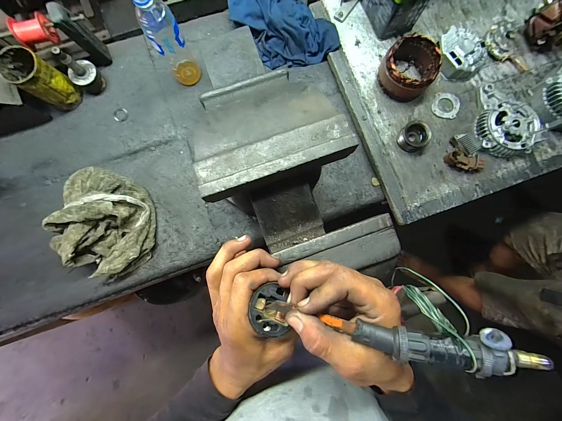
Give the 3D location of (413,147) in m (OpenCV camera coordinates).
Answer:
(0.302, -0.143, 0.546)

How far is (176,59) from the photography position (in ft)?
1.967

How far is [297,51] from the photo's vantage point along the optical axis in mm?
587

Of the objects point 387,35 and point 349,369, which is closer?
point 349,369

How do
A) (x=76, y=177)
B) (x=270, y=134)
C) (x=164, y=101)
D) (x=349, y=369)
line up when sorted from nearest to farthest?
(x=349, y=369) < (x=270, y=134) < (x=76, y=177) < (x=164, y=101)

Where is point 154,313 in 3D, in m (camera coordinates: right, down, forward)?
(-0.705, 0.575, 1.332)

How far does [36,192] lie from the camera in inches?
21.78

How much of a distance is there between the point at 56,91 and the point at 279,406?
0.713 m

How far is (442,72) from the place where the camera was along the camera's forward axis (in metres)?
0.558

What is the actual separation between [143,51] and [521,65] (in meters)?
0.916

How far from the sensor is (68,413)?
50.65 inches

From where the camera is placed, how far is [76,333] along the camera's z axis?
1307 millimetres

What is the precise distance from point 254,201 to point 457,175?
46.9cm

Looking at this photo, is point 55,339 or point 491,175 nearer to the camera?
point 491,175

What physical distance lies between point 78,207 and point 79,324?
4.150ft

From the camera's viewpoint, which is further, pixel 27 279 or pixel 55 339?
pixel 55 339

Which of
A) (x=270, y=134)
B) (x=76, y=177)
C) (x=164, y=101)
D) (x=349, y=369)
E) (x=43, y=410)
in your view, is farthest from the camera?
(x=43, y=410)

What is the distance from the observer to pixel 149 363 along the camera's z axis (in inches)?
51.79

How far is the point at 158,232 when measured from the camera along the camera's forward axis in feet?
1.774

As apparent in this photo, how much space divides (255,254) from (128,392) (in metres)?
1.600

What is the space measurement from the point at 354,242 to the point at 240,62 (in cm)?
37.7

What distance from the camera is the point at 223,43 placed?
17.18 inches

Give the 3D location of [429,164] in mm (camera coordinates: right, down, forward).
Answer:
(335, -105, 541)
